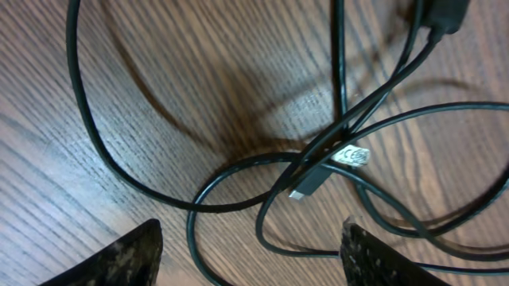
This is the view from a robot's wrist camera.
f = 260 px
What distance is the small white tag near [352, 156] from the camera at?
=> 13.6 centimeters or so.
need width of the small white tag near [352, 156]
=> That'd be about 1.1 centimeters.
